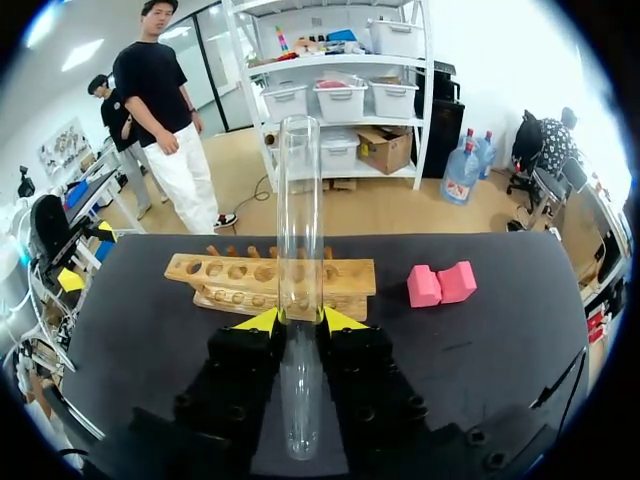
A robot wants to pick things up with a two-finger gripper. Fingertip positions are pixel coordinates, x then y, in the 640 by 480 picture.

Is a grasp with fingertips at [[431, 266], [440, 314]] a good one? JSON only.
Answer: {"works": true}

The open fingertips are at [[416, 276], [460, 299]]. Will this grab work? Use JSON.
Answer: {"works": false, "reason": "too_narrow"}

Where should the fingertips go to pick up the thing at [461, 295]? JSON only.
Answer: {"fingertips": [[434, 268], [442, 310]]}

